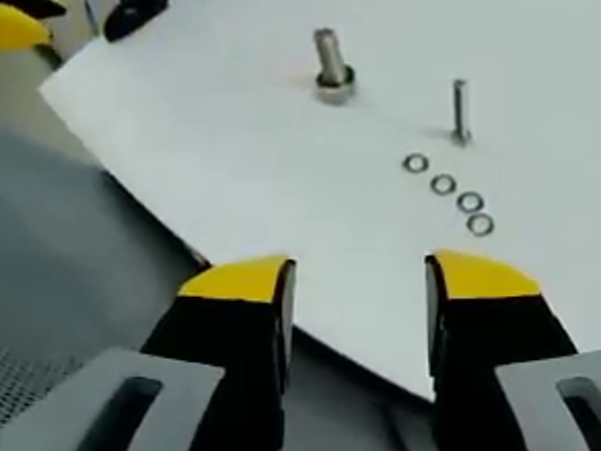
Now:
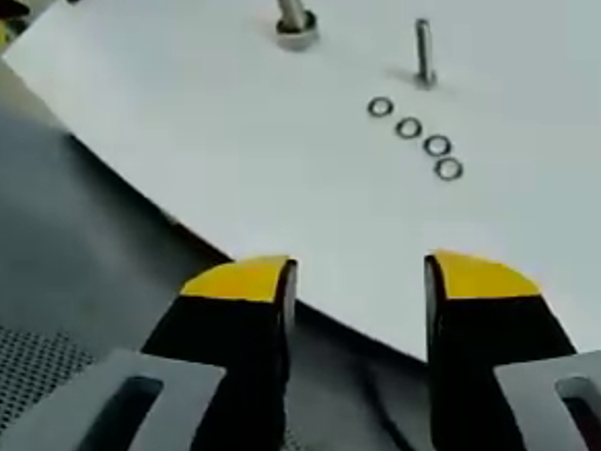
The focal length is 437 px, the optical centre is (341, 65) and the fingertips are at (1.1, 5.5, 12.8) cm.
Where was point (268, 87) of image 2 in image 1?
[305, 139]
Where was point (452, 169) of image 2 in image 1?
[484, 225]
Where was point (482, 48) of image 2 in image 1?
[516, 106]
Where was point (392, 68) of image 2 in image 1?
[428, 126]
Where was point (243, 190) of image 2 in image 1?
[277, 238]
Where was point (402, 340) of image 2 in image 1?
[420, 385]
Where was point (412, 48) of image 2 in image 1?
[449, 106]
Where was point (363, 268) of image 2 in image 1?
[391, 322]
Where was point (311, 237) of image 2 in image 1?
[342, 287]
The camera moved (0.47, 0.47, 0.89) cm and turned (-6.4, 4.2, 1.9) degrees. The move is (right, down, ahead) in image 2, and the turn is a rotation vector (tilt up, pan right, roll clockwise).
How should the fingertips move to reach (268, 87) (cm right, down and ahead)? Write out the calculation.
Same point in image 1: (305, 139)
Lens distortion: small
Corrected for the turn = (305, 139) rotated by (6.4, -4.2, -1.9) degrees = (275, 92)
Parallax in x = 275 - 268 = 7 px, too small to triangulate
Depth ≈ 35.3 cm
Right of the camera = (x - centre x) · depth / focal length = (268 - 341) · 35.3 / 437 = -5.9 cm
Down from the camera = (y - centre y) · depth / focal length = (87 - 65) · 35.3 / 437 = 1.8 cm
Offset = (right, down, depth) - fingertips = (-5.9, 1.8, 35.3) - (1.1, 5.5, 12.8) = (-7.0, -3.7, 22.5) cm
If I closed now, would that point be between the fingertips? no
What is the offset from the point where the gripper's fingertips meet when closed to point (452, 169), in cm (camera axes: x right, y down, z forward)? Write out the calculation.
Same point in image 1: (484, 225)
Lens distortion: too large to triangulate
Depth ≈ 27.2 cm
Right of the camera ≈ 7.2 cm
Down from the camera ≈ 6.8 cm
Offset = (right, down, depth) - fingertips = (7.2, 6.8, 27.2) - (1.1, 5.5, 12.8) = (6.1, 1.3, 14.4) cm
If I closed now, would that point be between the fingertips? no
